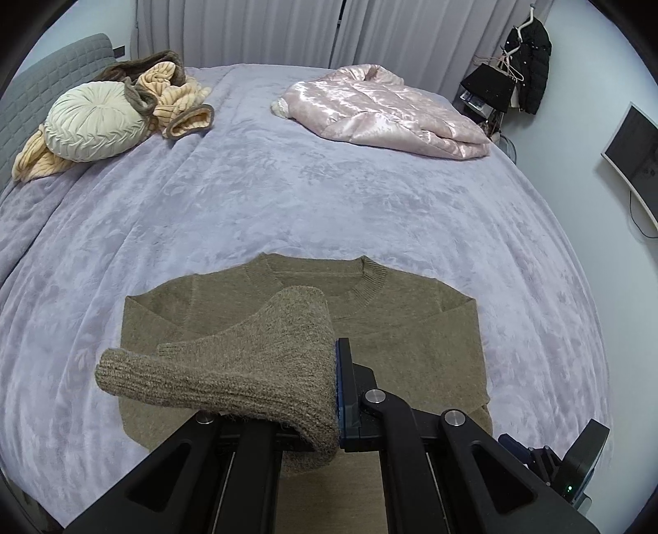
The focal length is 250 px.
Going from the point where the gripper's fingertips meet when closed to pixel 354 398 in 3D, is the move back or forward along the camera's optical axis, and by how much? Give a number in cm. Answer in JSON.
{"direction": "back", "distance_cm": 5.1}

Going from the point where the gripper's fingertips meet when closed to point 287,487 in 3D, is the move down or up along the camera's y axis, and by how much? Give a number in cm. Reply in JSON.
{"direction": "down", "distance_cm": 17.2}

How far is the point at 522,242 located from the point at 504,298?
18.0 centimetres

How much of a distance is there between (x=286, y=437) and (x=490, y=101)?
6.069ft

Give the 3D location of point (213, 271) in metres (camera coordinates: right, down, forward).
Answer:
(-0.158, -0.012, 0.314)

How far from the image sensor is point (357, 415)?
7.3 centimetres

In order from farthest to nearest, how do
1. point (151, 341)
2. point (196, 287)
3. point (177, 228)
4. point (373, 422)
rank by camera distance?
point (177, 228) > point (196, 287) > point (151, 341) > point (373, 422)

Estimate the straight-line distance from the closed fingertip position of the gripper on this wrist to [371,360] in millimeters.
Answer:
164

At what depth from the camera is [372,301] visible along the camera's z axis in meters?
0.319

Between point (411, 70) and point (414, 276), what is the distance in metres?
1.610

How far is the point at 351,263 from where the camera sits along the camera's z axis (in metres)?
0.347

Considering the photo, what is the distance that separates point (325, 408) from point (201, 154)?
0.550m

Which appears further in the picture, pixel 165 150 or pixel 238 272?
pixel 165 150

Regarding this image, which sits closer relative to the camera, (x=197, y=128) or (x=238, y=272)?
(x=238, y=272)

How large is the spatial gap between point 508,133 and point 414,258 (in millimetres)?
1913

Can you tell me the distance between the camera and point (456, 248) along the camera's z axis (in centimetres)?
39.7

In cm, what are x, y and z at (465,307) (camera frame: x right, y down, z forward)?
(19.1, 3.8, 32.5)

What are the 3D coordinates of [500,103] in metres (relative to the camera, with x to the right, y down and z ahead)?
(1.070, -1.122, 1.042)

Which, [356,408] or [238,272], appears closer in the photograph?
[356,408]

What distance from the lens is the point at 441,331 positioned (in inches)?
11.99

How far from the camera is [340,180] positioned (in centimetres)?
43.9

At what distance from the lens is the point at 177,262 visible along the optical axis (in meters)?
0.308

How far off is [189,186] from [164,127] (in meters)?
0.338

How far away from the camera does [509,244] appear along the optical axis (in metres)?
0.432

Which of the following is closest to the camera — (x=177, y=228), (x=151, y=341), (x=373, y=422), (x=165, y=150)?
(x=373, y=422)

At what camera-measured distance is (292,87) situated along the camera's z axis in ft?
2.096

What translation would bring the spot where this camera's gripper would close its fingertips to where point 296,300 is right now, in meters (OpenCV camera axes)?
(-0.018, -0.024, 0.002)
